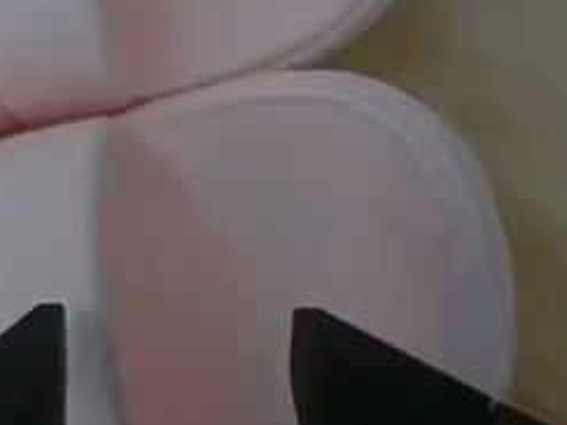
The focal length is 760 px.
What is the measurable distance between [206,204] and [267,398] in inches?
1.41

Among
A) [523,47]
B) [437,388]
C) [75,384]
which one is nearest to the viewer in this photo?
[437,388]

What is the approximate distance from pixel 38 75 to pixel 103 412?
2.39 inches

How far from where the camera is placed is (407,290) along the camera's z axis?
0.432 ft

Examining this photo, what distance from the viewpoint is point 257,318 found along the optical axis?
5.24 inches

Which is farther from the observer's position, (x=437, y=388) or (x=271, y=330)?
(x=271, y=330)

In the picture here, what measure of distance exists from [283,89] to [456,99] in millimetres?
79

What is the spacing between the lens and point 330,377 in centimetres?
9.3

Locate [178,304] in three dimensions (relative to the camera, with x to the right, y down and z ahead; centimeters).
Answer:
(-1.8, 1.6, 12.8)

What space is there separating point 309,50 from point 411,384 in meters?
0.08

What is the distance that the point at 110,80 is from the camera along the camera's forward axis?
0.14 metres

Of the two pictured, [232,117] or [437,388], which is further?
[232,117]

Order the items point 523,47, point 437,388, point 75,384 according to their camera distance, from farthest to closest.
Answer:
point 523,47 → point 75,384 → point 437,388

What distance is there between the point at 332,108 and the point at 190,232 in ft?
0.11

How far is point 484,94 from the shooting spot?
0.20 m

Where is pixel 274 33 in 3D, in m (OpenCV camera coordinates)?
(-0.002, -0.032, 0.140)

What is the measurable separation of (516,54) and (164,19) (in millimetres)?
101

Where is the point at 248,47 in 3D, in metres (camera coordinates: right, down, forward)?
(-0.007, -0.030, 0.140)

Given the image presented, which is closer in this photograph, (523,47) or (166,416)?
(166,416)

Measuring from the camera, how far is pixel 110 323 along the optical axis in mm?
118

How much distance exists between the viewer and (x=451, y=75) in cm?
20.3

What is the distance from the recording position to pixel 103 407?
118 millimetres

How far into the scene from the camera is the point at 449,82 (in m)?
0.20
